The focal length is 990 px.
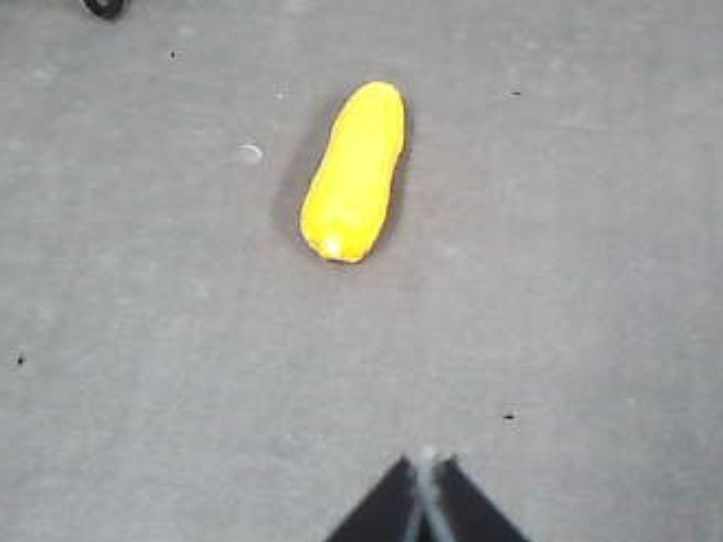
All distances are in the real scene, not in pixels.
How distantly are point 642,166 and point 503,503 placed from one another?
0.819 feet

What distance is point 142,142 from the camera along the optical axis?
601 millimetres

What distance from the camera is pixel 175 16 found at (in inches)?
26.37

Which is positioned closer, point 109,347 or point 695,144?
point 109,347

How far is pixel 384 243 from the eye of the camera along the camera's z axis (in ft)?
1.858

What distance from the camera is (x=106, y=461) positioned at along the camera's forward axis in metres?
0.478

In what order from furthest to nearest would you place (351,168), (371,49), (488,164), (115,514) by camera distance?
1. (371,49)
2. (488,164)
3. (351,168)
4. (115,514)

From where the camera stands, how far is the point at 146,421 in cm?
49.1

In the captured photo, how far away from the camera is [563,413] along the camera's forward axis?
0.505 meters

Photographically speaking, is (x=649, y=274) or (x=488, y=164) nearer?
(x=649, y=274)

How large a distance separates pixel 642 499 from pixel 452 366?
0.382ft

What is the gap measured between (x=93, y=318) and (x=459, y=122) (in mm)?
254

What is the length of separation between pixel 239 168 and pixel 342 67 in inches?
4.31

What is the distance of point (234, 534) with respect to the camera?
459mm

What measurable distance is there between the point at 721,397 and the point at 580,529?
113 mm

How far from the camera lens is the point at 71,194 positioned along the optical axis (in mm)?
573

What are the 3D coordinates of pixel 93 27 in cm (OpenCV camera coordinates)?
(-17.1, -15.6, 65.7)

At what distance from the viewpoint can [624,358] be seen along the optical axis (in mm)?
527

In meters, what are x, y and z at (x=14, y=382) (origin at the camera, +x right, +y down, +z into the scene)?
(-0.169, 0.055, 0.501)

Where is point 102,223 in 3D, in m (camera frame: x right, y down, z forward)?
(-0.142, -0.026, 0.562)

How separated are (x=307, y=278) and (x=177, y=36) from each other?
211 mm

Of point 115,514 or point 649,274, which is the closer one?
point 115,514

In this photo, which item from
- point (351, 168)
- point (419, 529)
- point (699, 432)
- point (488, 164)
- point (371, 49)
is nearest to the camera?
point (419, 529)
